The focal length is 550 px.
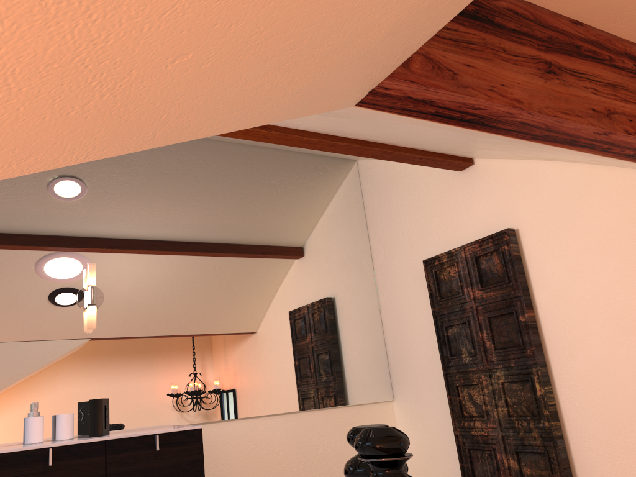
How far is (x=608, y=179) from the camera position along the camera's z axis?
229 centimetres

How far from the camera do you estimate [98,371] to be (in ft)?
8.85

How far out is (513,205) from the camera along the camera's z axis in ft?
8.90

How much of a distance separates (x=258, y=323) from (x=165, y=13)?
2.82 metres

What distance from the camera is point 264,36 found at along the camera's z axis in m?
0.58

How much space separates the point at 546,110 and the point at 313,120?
34.7 inches

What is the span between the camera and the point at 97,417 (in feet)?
8.02

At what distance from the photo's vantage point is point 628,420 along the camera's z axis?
220 centimetres

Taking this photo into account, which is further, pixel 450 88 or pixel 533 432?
pixel 533 432

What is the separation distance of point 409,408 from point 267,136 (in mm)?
1907

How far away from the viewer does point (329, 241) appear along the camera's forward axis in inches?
142

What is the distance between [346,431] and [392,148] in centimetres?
169

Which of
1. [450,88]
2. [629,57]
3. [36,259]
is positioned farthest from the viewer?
[36,259]

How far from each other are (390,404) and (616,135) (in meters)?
2.35

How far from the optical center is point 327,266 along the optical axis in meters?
3.53

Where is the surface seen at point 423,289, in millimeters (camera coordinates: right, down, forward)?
(629, 174, 3268)

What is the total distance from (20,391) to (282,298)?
4.73 feet

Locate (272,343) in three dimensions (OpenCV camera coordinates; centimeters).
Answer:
(-26, 48, 319)

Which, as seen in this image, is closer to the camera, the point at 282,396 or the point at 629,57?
the point at 629,57

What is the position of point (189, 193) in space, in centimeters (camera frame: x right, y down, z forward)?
(-75, -39, 322)

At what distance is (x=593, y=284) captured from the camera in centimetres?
233

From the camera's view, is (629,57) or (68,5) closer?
(68,5)

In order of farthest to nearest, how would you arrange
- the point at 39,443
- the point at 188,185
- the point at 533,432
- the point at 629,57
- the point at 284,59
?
1. the point at 188,185
2. the point at 533,432
3. the point at 39,443
4. the point at 629,57
5. the point at 284,59
